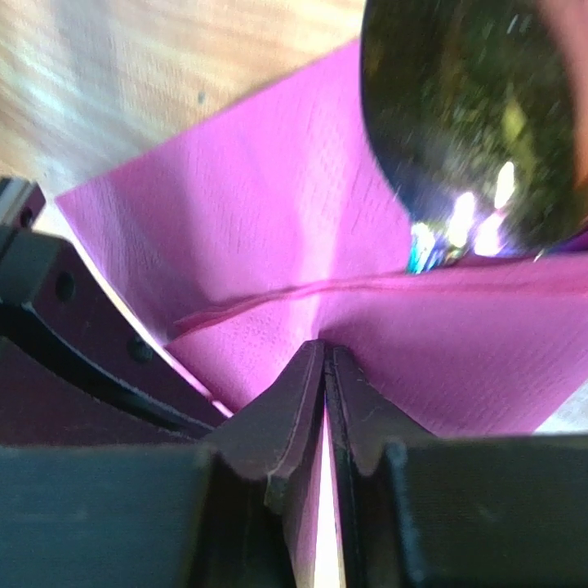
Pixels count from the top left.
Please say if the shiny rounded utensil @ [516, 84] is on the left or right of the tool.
Right, no doubt.
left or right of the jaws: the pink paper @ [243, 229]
My answer: left.
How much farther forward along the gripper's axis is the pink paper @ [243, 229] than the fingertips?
That'd be 0.026 metres.
